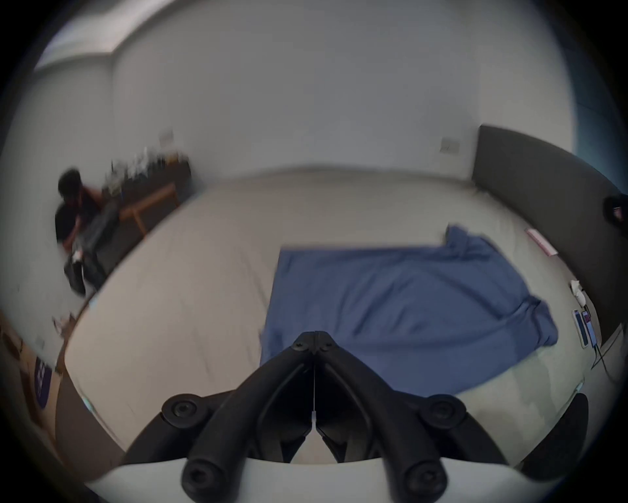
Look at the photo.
In this picture, how far from the camera is point x=308, y=170?
A. 1.18 meters
B. 0.54 meters
A. 1.18 meters
In this picture, how far from the camera is point x=428, y=155?
A. 1.62 meters
B. 1.05 meters
C. 0.68 meters
B. 1.05 meters
In this picture, how far from the camera is point x=223, y=102?
A. 4.28 meters
B. 1.96 meters
C. 0.89 meters
C. 0.89 meters
In this picture, how far from the camera is point x=427, y=375?
A. 0.15 meters
B. 0.21 meters
C. 0.31 meters
B. 0.21 meters
In this picture, how far from the camera is point x=248, y=119?
A. 1.62 meters
B. 2.66 meters
C. 0.99 meters
D. 0.60 meters
C. 0.99 meters
In this picture, how far from the camera is point x=189, y=190?
A. 2.04 meters
B. 1.31 meters
B. 1.31 meters
